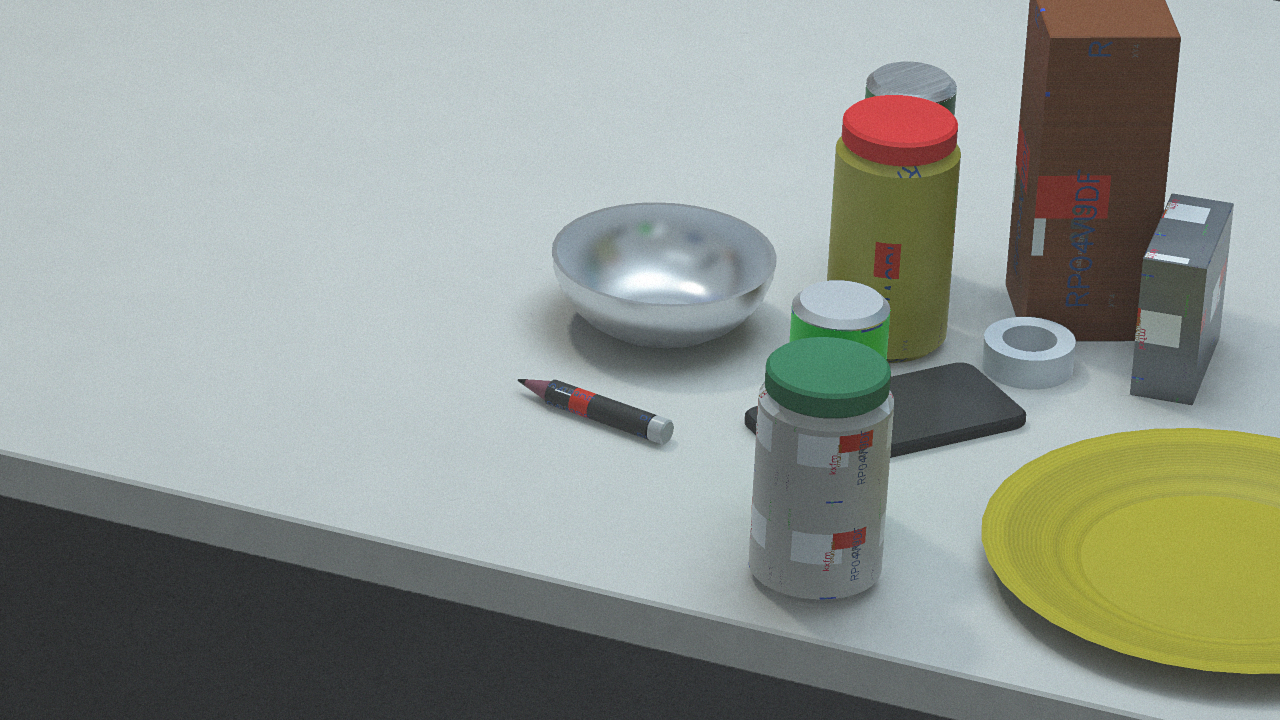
> Checking: how far is the point at (746, 429) from my camera right now?
1: 5.9 feet
2: 10.0 feet
2
> Can you tell if the point at (784, 594) is more than 5 feet away from the camera?
1: No
2: Yes
2
> Camera distance of the marker @ (602, 409)?
1: 10.0 feet
2: 6.3 feet
1
> What is the direct line distance between the jar @ (898, 214) and the bowl @ (663, 272)?
1: 0.3 feet
2: 0.6 feet
2
> what is distance between the point at (1014, 323) and the box @ (1091, 161)
1: 0.7 feet
2: 0.4 feet
3: 1.3 feet
2
> what depth is the box @ (1091, 161) at
1: 10.2 feet
2: 17.1 feet
1
> What is the distance between the camera and the bowl @ (663, 272)?
1: 10.5 feet
2: 5.3 feet
1
